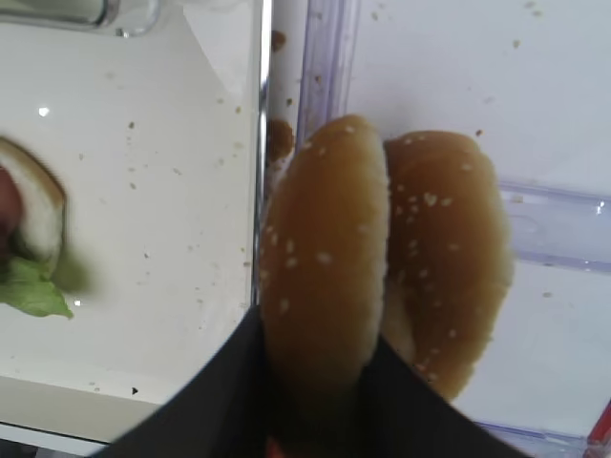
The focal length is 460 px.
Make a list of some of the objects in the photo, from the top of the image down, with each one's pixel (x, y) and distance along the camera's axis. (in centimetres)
- clear plastic container: [529, 80], 17.1 cm
- white tray: [153, 156], 20.5 cm
- red tomato slice: [10, 201], 20.4 cm
- green lettuce leaf: [26, 285], 21.9 cm

